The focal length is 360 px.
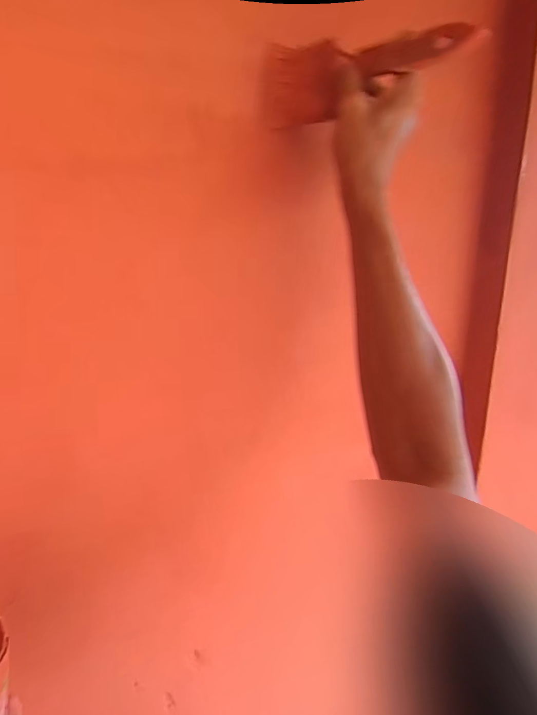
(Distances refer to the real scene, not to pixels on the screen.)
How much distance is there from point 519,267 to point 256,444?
39.6cm

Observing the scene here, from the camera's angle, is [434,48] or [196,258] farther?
[196,258]

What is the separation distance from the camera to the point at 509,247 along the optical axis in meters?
0.485

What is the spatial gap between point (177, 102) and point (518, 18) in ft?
1.492

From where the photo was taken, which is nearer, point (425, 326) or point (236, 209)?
point (425, 326)

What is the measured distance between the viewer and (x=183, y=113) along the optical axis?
365 mm

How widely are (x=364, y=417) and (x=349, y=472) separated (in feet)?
0.199

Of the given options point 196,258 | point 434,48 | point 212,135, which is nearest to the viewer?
point 434,48

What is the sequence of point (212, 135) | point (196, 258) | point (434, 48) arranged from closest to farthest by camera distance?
point (434, 48) → point (212, 135) → point (196, 258)

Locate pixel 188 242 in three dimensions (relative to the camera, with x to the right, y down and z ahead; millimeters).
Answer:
(-91, -130, 412)

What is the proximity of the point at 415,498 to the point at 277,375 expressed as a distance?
0.179 m

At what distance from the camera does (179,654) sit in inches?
18.17

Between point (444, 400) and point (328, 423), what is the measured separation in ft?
0.384

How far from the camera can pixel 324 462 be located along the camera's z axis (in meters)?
0.375

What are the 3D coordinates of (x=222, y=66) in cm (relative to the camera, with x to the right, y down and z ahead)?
(-4.4, -28.2, 35.2)

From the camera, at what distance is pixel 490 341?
1.704 feet

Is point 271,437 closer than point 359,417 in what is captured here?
No

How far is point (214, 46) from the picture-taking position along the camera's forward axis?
352 millimetres

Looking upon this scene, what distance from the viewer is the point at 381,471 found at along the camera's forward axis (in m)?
0.329

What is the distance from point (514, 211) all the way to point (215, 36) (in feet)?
1.350

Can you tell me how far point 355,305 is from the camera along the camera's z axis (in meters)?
0.339

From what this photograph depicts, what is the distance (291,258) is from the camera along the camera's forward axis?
380mm

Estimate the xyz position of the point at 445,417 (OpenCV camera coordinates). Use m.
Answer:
(0.139, 0.047, 0.286)
